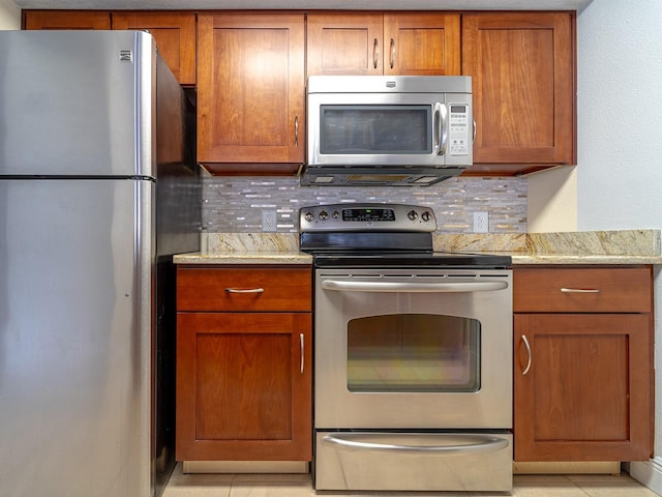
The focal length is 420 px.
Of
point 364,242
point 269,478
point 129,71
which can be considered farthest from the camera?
point 364,242

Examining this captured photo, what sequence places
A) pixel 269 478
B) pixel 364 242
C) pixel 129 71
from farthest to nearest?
pixel 364 242 > pixel 269 478 > pixel 129 71

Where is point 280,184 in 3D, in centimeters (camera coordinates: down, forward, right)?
(-33, 218, -26)

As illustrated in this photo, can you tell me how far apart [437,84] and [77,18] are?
1589 mm

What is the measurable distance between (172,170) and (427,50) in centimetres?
122

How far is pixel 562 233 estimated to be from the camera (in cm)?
200

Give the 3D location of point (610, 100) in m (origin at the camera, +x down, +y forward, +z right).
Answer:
(-0.60, 1.74, 1.14)

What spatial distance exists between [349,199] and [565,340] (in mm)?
1157

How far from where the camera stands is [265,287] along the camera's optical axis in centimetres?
156

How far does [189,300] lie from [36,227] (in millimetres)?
538

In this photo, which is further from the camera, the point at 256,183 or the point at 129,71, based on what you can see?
the point at 256,183

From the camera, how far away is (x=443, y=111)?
1757mm

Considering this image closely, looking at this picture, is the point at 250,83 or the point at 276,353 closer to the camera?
the point at 276,353

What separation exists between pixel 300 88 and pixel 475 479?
171 cm

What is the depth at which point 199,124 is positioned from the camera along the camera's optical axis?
184cm

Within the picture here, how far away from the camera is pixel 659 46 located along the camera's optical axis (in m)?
1.52

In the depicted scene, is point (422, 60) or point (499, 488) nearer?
point (499, 488)

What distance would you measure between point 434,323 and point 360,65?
1156mm

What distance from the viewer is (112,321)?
1.38 m

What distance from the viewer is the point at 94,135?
1.37m

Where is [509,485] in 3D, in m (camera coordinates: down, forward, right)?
(0.86, 1.54, 0.65)

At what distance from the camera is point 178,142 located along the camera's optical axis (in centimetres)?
174

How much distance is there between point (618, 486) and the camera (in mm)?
1611
